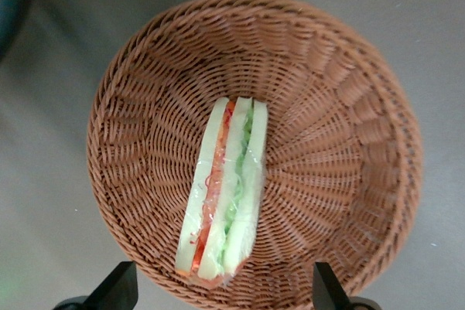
If this photo were printed as a transparency, would the basket @ 352,104 appear on the left or right when viewed face-down? -> Left.
Would pulling the basket @ 352,104 to the left bring it closer to the centre of the photo? -> Yes.
